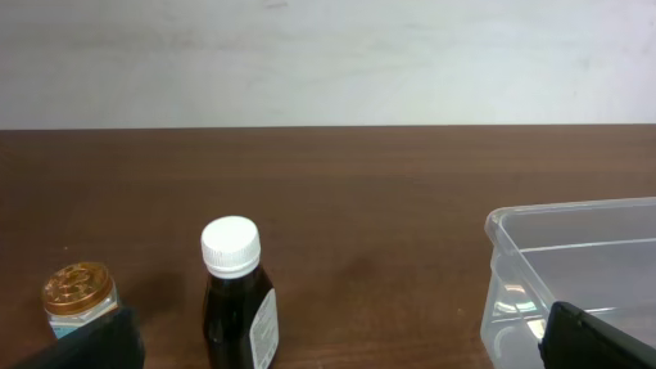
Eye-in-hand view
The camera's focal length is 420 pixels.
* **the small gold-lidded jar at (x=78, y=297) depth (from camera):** 0.26 m
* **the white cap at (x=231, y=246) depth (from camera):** 0.21 m
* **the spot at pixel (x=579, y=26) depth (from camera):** 0.56 m
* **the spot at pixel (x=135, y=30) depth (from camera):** 0.55 m
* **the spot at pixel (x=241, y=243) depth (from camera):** 0.22 m
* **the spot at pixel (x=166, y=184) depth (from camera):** 0.48 m
